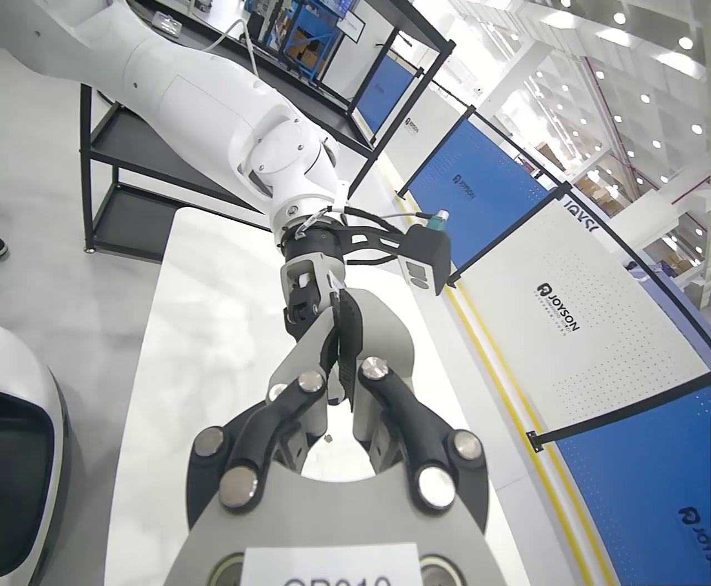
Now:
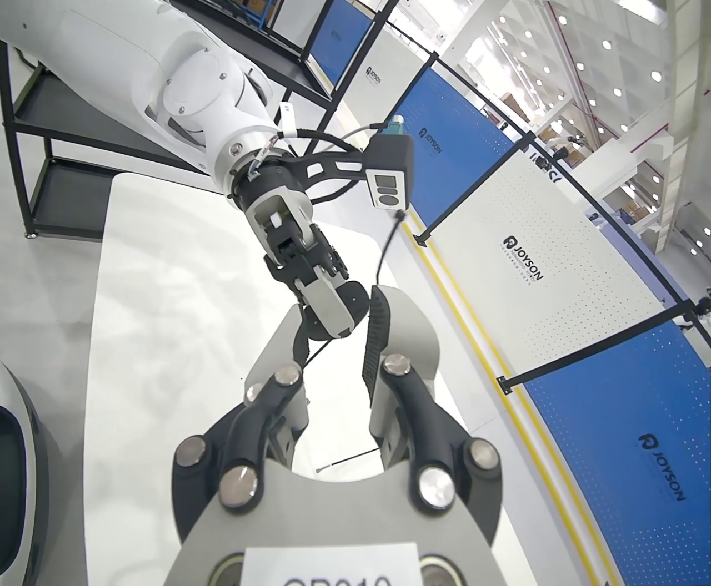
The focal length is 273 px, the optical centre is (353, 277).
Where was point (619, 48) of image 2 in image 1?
[658, 101]
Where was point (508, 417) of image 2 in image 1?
[537, 476]
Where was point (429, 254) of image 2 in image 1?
[458, 297]
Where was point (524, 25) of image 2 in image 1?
[560, 80]
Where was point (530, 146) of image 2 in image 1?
[565, 195]
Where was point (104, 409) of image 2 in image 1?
[147, 422]
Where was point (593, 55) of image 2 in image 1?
[631, 108]
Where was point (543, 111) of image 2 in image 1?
[579, 160]
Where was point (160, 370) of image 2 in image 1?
[200, 390]
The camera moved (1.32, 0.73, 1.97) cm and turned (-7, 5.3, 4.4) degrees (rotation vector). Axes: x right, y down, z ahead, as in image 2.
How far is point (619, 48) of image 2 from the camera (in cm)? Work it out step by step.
Same point in image 1: (658, 101)
Lens distortion: too large to triangulate
Depth ≈ 245.5 cm
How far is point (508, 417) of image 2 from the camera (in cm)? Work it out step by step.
Same point in image 1: (537, 476)
Lens distortion: too large to triangulate
Depth ≈ 152.8 cm
